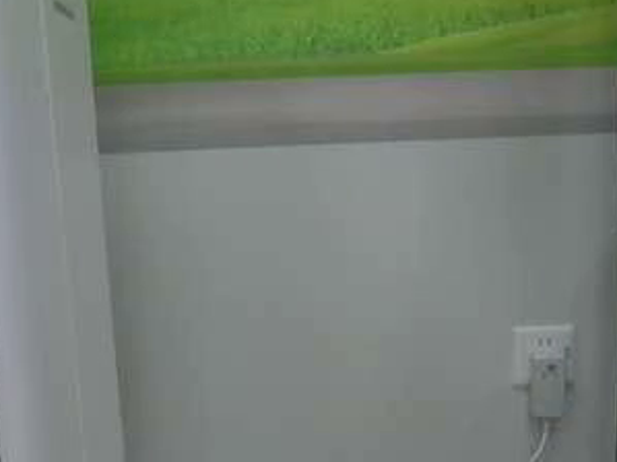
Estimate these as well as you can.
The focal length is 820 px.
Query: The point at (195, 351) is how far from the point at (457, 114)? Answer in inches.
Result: 19 inches.
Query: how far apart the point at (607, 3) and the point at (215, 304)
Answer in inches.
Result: 25 inches.
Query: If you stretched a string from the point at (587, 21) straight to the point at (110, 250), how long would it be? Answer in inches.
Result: 27 inches.
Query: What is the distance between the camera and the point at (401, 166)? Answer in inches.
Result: 43 inches.
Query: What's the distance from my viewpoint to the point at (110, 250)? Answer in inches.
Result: 43 inches.
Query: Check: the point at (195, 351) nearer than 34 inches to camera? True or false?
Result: False.
